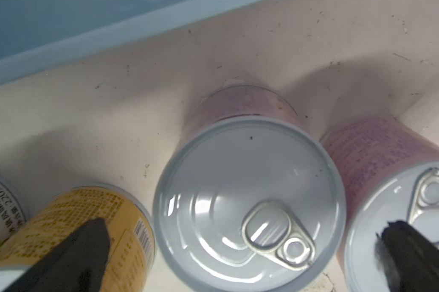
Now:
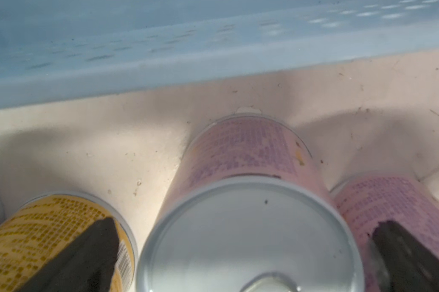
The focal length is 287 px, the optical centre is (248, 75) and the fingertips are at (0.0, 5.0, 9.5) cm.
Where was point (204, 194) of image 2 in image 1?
[197, 139]
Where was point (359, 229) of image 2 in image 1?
[342, 162]
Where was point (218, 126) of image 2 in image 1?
[208, 99]
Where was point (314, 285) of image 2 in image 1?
[304, 204]
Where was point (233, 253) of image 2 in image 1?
[231, 186]
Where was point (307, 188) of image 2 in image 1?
[285, 121]
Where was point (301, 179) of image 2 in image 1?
[279, 116]
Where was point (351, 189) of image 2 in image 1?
[335, 134]
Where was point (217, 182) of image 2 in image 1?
[207, 127]
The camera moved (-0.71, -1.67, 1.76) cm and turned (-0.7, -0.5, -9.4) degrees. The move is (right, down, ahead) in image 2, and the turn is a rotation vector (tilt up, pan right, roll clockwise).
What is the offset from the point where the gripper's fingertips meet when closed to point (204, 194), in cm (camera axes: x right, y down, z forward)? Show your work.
Same point in image 1: (197, 139)
Lens distortion: small
With the camera's turn undone = (197, 139) rotated by (0.7, 0.5, 9.4) degrees = (190, 126)
Shift in y = 126 - 194 = -68 px
Pixels from centre = 126 - 75 = 51 px
Depth = (focal length * move down - pixels from centre * move ahead) / shift = (287 * (-1.67) - 51 * 1.76) / (-68) = (-479.29 - 89.76) / (-68) = -569.05 / (-68) = 8.4 cm
Right of the camera: about -1.3 cm
Down from the camera: about 3.3 cm
From the fingertips = (right, down, depth) - fingertips = (-1.3, 3.3, 8.4) - (0.0, 5.0, 9.5) = (-1.3, -1.7, -1.1) cm
If I closed now, would that point be between the fingertips? no
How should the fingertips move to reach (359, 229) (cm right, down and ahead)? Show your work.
Same point in image 1: (342, 162)
Lens distortion: small
With the camera's turn undone = (342, 162) rotated by (0.7, 0.5, 9.4) degrees = (329, 173)
Shift in y = 173 - 229 = -56 px
Pixels from centre = 173 - 75 = 98 px
Depth = (focal length * move down - pixels from centre * move ahead) / shift = (287 * (-1.67) - 98 * 1.76) / (-56) = (-479.29 - 172.48) / (-56) = -651.77 / (-56) = 11.6 cm
Right of the camera: about 4.5 cm
Down from the camera: about 5.9 cm
From the fingertips = (right, down, depth) - fingertips = (4.5, 5.9, 11.6) - (0.0, 5.0, 9.5) = (4.5, 0.9, 2.1) cm
If I closed now, would that point be between the fingertips? maybe
